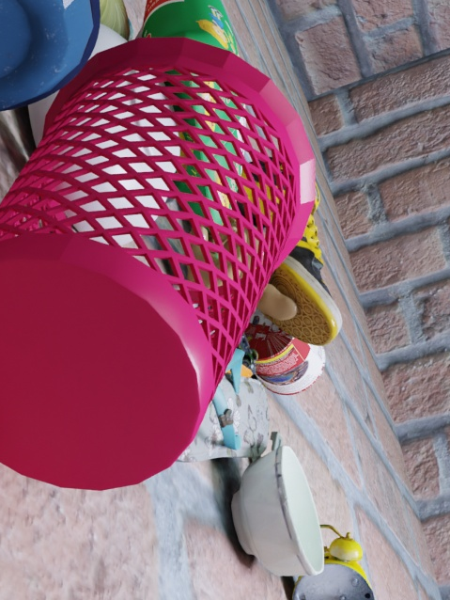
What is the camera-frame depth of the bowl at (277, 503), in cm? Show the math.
Edges: (281, 445), (314, 575)
Physical size parallel to the image plane ≈ 12.2 cm
Size in the image = √((314 − 281)² + (575 − 445)²) = 134 px
Focal length ≈ 860 px
Depth = focal length × physical size ÷ size in the image = 860 × 12.2 ÷ 134 = 78.3 cm
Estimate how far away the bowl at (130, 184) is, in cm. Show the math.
Edges: (102, 25), (131, 248)
Physical size parallel to the image plane ≈ 17.1 cm
Size in the image = √((131 − 102)² + (248 − 25)²) = 225 px
Depth = focal length × physical size ÷ size in the image = 860 × 17.1 ÷ 225 = 65.4 cm
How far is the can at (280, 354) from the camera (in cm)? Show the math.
Edges: (245, 332), (322, 373)
Physical size parallel to the image plane ≈ 10.1 cm
Size in the image = √((322 − 245)² + (373 − 332)²) = 87 px
Depth = focal length × physical size ÷ size in the image = 860 × 10.1 ÷ 87 = 99.8 cm
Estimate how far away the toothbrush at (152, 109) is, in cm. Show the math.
Edges: (138, 36), (126, 189)
Physical size parallel to the image plane ≈ 15.5 cm
Size in the image = √((138 − 126)² + (189 − 36)²) = 153 px
Depth = focal length × physical size ÷ size in the image = 860 × 15.5 ÷ 153 = 87.1 cm
